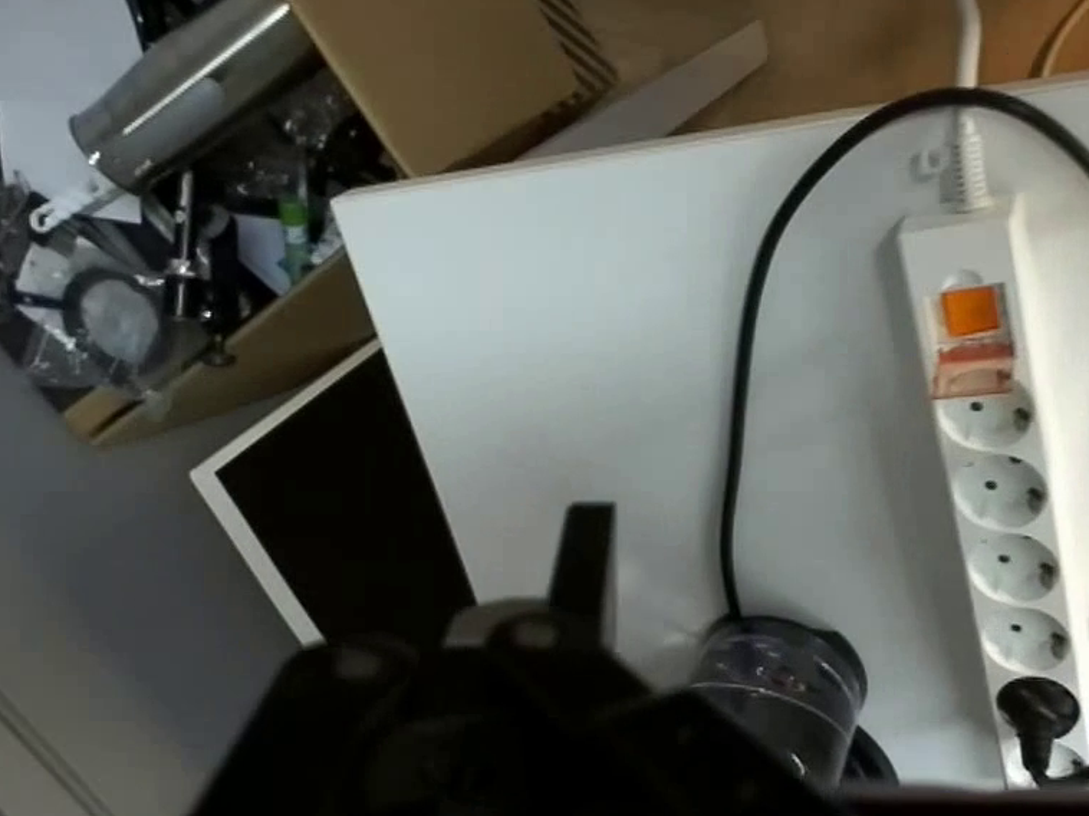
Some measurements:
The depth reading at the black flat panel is 111.0 cm.
